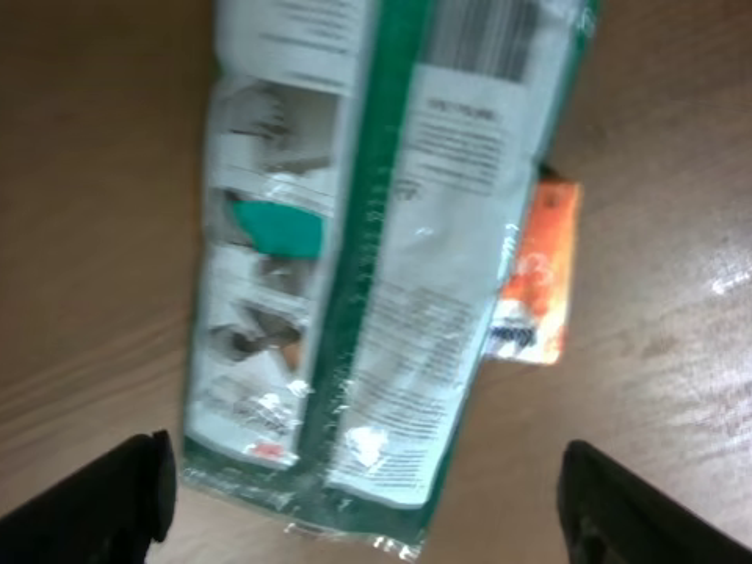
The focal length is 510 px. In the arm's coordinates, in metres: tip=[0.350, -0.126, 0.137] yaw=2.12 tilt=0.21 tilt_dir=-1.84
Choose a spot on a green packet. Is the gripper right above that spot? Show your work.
Green packet: pixel (387, 99)
Where the gripper would land: (396, 287)
Error right in the picture ≈ -0.005 m
Error up in the picture ≈ 0.072 m
Picture right, in the arm's axes = (cos(yaw), sin(yaw)) = (cos(2.12), sin(2.12)) = (-0.522, 0.853)
Picture up, in the arm's axes = (-sin(yaw), cos(yaw)) = (-0.853, -0.522)
Move = error right * picture right + error up * picture up = -0.005 * (-0.522, 0.853) + 0.072 * (-0.853, -0.522) = (-0.059, -0.042) m
New position = tip + move = (0.350, -0.126) + (-0.059, -0.042) = (0.291, -0.168) m
Distance to move = sqrt((-0.059)^2 + (-0.042)^2) = 0.072 m
Lined up (within 0.02 m)? 0.072 >= 0.02, so no
